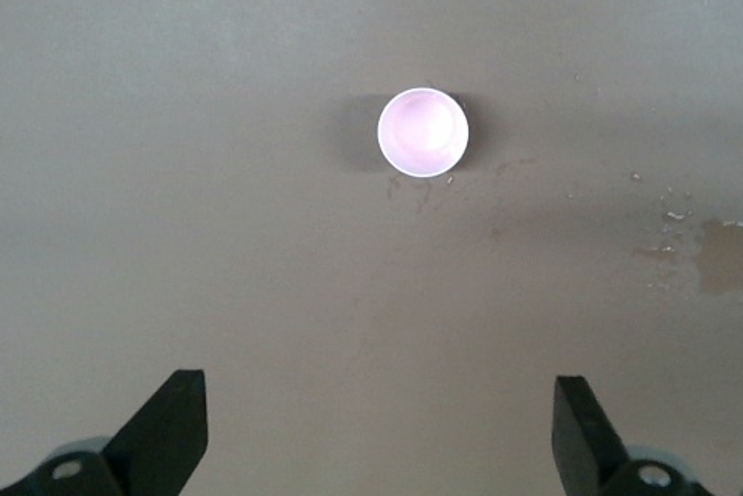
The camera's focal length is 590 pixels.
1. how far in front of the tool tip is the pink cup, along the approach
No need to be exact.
~41 cm
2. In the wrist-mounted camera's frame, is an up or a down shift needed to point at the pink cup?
up
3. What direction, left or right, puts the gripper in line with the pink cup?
right
